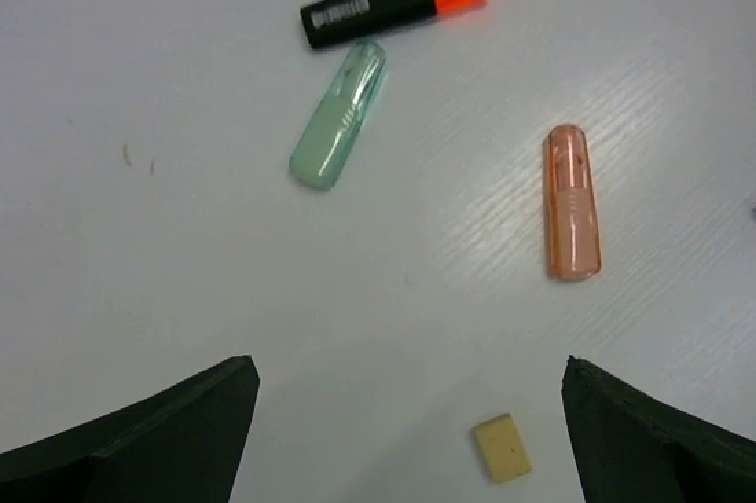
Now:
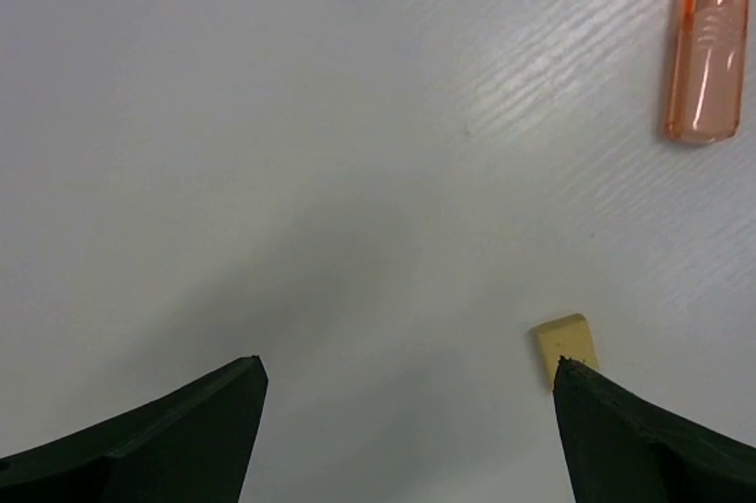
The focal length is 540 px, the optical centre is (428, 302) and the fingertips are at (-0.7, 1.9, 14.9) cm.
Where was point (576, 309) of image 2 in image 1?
[505, 410]
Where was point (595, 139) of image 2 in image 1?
[502, 280]
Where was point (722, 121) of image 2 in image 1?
[589, 263]
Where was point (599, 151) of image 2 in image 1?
[506, 289]
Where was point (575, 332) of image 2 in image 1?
[503, 427]
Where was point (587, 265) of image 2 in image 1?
[509, 374]
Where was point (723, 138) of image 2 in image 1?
[593, 274]
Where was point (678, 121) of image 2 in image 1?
[557, 265]
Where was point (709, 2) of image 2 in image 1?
[567, 185]
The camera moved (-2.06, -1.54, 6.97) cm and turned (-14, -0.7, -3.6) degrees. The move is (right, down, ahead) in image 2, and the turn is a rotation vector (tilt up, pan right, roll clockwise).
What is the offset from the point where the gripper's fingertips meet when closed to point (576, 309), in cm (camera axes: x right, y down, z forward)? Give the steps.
Match in image 1: (505, 410)
Lens distortion: small
With the camera's turn undone = (505, 410) rotated by (14, 0.7, 3.6) degrees = (508, 282)
Shift in x = 508 - 576 = -68 px
Pixels from centre = 508 - 428 = 80 px
Depth = (focal length × move right - pixels from centre × move ahead) / shift = (540 × (-2.06) - 80 × 6.97) / (-68) = (-1112.4 - 557.6) / (-68) = -1670 / (-68) = 24.6 cm
Right of the camera = (x - centre x) × depth / focal length = (576 - 428) × 24.6 / 540 = 6.7 cm
Down from the camera = (y - centre y) × depth / focal length = (309 - 302) × 24.6 / 540 = 0.3 cm
Offset = (right, down, depth) - fingertips = (6.7, 0.3, 24.6) - (-0.7, 1.9, 14.9) = (7.4, -1.6, 9.7) cm
Would the fingertips close on that exact spot? no
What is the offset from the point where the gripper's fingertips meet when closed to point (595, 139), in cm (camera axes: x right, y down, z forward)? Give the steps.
Match in image 1: (502, 280)
Lens distortion: small
With the camera's turn undone = (502, 280) rotated by (14, 0.7, 3.6) degrees = (517, 149)
Shift in x = 517 - 595 = -78 px
Pixels from centre = 517 - 428 = 89 px
Depth = (focal length × move right - pixels from centre × move ahead) / shift = (540 × (-2.06) - 89 × 6.97) / (-78) = (-1112.4 - 620.33) / (-78) = -1732.73 / (-78) = 22.2 cm
Right of the camera = (x - centre x) × depth / focal length = (595 - 428) × 22.2 / 540 = 6.9 cm
Down from the camera = (y - centre y) × depth / focal length = (139 - 302) × 22.2 / 540 = -6.7 cm
Offset = (right, down, depth) - fingertips = (6.9, -6.7, 22.2) - (-0.7, 1.9, 14.9) = (7.6, -8.6, 7.3) cm
Would the fingertips close on that exact spot? no
